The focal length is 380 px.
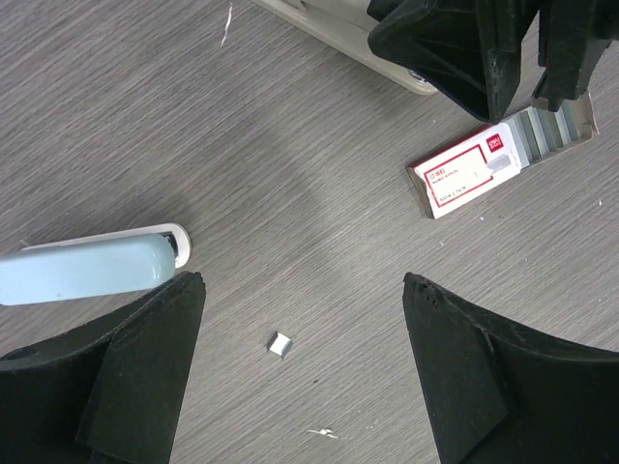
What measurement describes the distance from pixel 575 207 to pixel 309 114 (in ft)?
0.69

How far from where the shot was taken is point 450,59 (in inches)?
6.24

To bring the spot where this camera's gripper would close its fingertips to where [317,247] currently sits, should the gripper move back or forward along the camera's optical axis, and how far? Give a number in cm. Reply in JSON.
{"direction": "forward", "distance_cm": 11.3}

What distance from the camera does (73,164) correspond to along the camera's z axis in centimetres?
23.4

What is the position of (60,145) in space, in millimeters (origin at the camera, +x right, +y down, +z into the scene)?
(-154, -55, 231)

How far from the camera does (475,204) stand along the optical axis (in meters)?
0.27

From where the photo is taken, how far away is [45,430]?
0.06 m

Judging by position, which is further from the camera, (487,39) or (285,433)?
(285,433)

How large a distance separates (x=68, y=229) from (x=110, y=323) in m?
0.18

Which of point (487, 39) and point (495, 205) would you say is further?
point (495, 205)

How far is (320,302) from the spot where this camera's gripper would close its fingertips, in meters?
0.12

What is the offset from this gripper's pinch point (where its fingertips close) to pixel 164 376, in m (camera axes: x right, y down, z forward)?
(-0.039, 0.023, -0.041)

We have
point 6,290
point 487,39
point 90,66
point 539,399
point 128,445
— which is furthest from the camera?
point 90,66

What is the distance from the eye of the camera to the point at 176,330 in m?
0.12

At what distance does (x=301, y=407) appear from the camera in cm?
28.2

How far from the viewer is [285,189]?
253mm

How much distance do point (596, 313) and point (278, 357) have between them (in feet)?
0.83

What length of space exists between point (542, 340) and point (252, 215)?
7.77 inches

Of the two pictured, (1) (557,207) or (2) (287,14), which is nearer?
(2) (287,14)

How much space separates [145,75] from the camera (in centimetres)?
23.0

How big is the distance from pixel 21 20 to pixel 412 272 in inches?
11.38

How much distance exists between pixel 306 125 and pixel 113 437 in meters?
0.21

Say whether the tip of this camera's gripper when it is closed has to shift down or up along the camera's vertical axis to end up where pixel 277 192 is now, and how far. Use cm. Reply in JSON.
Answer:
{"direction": "up", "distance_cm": 4.6}

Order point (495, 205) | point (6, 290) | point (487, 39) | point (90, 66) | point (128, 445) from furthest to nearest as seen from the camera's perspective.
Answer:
point (495, 205)
point (90, 66)
point (6, 290)
point (487, 39)
point (128, 445)

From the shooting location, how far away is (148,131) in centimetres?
23.6

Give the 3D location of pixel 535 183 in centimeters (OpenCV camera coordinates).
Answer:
(16.3, -3.7, 27.3)

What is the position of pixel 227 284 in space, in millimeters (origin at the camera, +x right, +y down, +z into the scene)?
(-56, 34, 259)
